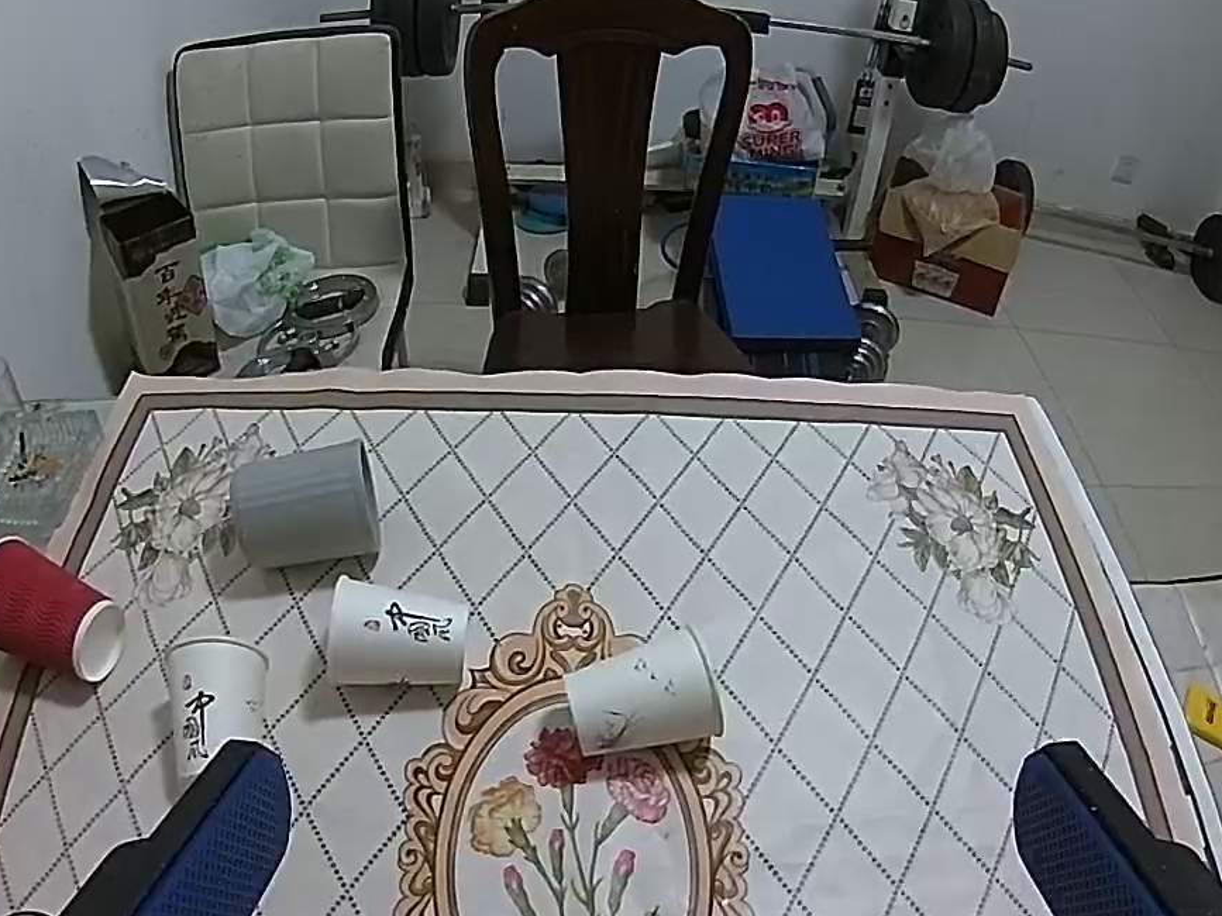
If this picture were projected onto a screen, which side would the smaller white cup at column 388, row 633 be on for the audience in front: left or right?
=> left
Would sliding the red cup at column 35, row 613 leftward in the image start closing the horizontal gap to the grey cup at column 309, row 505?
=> no
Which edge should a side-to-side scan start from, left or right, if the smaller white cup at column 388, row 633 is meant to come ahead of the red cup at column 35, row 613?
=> right
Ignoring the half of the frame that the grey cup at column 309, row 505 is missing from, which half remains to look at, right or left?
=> left
